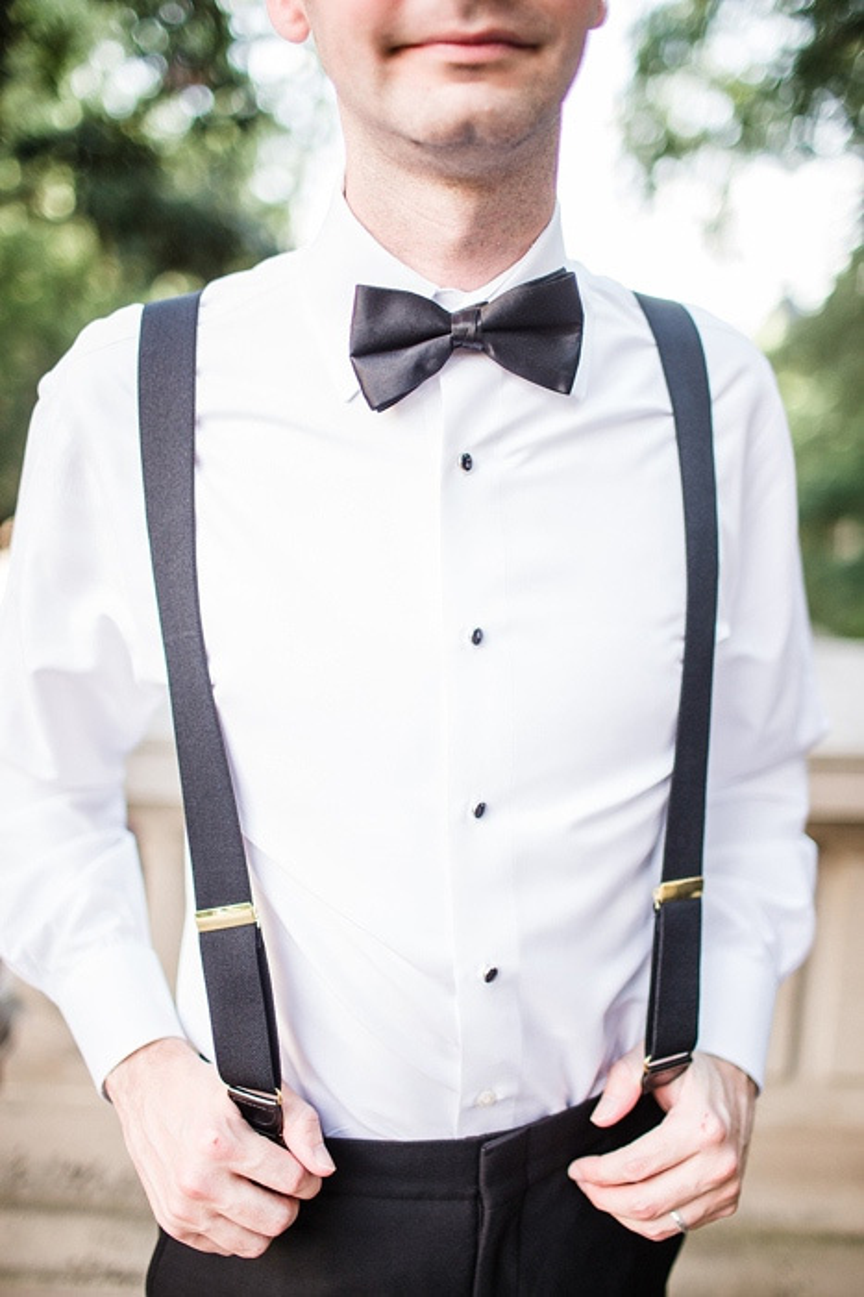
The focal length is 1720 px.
Ignore everything else; how wide is the shirt placket at (480, 750)?
About 0.032 meters.

need width of the shirt cuff at (115, 1005)
About 0.071 meters.

Give an estimate of the distance between the black bow tie at (485, 328) and the shirt cuff at (115, 1005).
About 0.405 meters.

